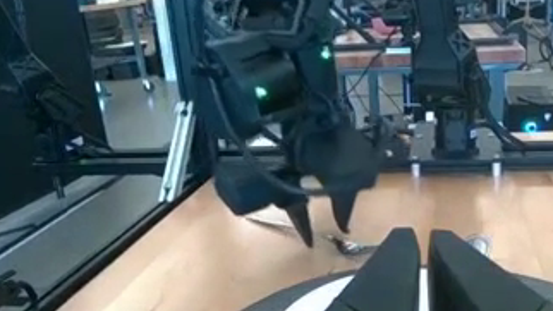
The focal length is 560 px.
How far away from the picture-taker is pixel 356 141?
51.1 centimetres

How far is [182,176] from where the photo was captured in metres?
0.79

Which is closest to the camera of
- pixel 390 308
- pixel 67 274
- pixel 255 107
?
pixel 390 308

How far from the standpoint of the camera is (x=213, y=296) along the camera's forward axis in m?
0.54

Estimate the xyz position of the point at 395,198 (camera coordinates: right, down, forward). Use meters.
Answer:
(0.154, 0.055, 0.700)

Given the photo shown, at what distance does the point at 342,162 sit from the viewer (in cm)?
50.0

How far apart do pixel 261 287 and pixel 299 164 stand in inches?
5.22

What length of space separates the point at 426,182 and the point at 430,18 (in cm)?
22.5

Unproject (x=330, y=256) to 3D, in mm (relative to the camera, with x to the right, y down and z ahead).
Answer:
(58, 106, 579)

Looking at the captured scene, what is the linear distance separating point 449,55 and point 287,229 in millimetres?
286

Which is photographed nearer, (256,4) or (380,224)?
(256,4)

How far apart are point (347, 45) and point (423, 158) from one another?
1204mm

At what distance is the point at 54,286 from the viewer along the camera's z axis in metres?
0.57

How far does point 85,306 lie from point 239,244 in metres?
0.17

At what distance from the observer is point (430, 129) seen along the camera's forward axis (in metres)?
0.82

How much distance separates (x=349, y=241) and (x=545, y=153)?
0.34m

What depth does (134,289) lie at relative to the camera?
1.870ft

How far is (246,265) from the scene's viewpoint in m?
0.59

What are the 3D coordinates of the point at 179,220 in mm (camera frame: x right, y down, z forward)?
(-118, 82, 724)

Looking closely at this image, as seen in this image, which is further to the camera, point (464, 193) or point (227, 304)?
point (464, 193)

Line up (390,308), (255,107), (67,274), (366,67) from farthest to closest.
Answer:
1. (366,67)
2. (67,274)
3. (255,107)
4. (390,308)

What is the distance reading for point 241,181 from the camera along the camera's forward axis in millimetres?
504

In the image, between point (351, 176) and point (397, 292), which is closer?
point (397, 292)
